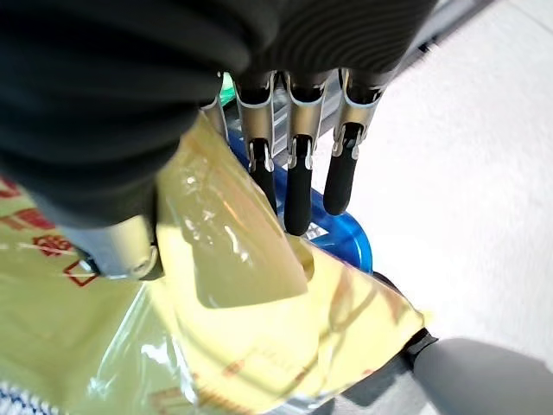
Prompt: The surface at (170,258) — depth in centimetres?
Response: 7.3 cm

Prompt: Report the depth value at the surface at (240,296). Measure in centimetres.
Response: 7.6 cm

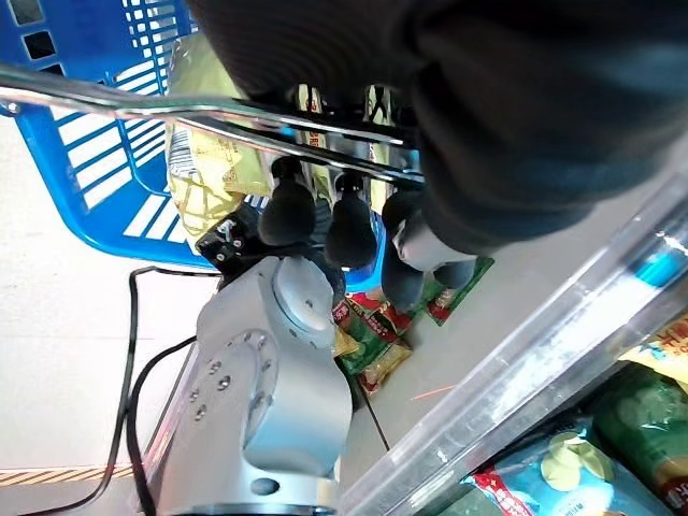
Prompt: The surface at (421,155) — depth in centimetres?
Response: 6.7 cm

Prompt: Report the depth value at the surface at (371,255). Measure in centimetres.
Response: 11.4 cm

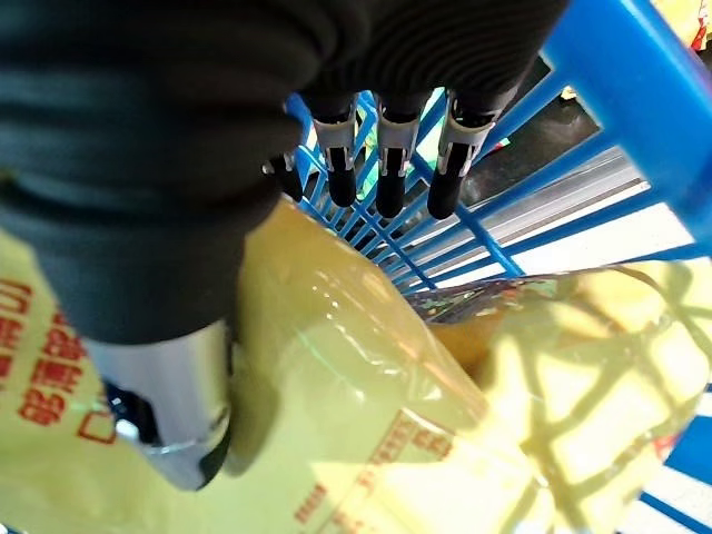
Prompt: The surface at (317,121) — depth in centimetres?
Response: 13.2 cm

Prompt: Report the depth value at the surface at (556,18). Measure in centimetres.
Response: 6.2 cm

